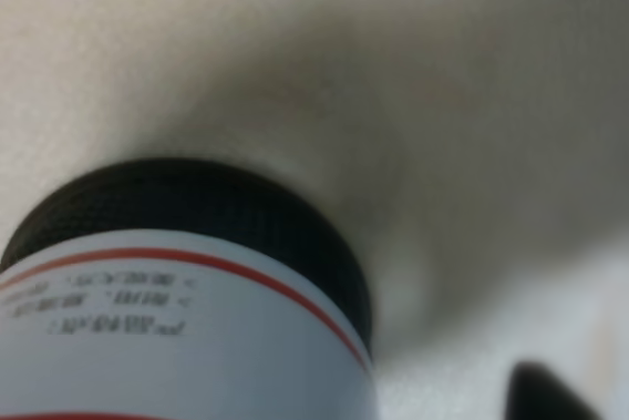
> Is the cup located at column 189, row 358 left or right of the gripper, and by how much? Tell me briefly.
About 1.1 in to the left, I think.
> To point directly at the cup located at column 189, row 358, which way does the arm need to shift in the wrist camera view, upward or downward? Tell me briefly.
Up, as the camera sees it.
